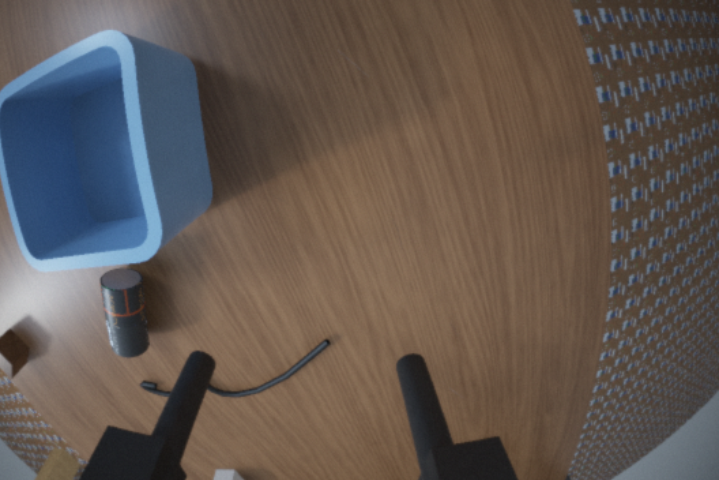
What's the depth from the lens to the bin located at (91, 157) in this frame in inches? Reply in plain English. Estimated at 7.1 inches.
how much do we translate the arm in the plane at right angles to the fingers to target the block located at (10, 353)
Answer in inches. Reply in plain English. The move is 13.6 inches left and 3.9 inches down.
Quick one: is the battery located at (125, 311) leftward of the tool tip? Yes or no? yes
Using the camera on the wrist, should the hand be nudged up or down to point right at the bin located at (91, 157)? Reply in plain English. It's up.
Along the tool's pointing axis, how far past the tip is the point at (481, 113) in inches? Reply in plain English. 3.7 inches in the pointing direction.
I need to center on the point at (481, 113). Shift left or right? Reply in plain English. The point at (481, 113)? right.
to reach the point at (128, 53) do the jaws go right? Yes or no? no
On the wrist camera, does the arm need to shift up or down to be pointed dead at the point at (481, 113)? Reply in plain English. Nudge it up.
